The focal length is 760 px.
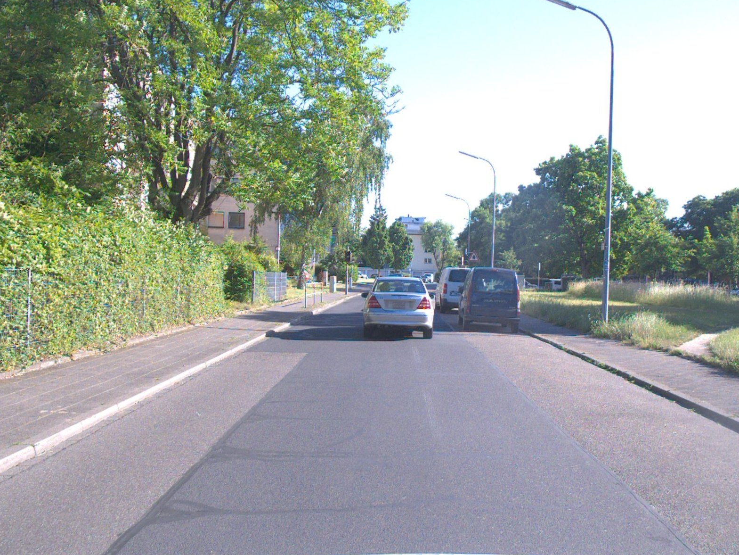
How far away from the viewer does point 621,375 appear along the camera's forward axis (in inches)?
497

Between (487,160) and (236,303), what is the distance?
983 inches

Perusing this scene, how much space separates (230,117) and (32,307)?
11141 millimetres

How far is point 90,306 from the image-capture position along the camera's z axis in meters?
13.0

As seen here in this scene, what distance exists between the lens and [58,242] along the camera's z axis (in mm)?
11682

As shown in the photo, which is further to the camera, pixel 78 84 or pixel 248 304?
pixel 248 304

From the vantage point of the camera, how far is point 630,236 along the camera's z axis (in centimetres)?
5550

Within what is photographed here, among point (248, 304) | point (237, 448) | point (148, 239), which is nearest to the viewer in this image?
point (237, 448)

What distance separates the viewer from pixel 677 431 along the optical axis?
7.77 meters

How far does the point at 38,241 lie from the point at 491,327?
14.9 meters

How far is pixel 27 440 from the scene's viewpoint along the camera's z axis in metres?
6.80

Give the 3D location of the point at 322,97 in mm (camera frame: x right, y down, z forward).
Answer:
(-1340, -4949, 22071)

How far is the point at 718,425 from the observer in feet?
27.4

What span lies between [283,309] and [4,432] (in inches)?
857

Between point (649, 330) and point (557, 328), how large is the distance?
4.58 meters

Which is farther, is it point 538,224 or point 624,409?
point 538,224

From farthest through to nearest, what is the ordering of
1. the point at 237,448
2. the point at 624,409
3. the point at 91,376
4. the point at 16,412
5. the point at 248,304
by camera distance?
the point at 248,304 > the point at 91,376 > the point at 624,409 > the point at 16,412 > the point at 237,448

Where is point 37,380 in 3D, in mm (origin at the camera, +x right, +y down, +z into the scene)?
(-4212, 1243, 9869)

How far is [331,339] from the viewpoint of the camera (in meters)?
17.6

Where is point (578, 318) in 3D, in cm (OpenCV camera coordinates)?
(644, 120, 2325)

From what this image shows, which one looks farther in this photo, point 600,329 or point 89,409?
point 600,329

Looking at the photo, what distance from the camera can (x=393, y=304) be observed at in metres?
17.2

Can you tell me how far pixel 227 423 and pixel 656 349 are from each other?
37.6 ft
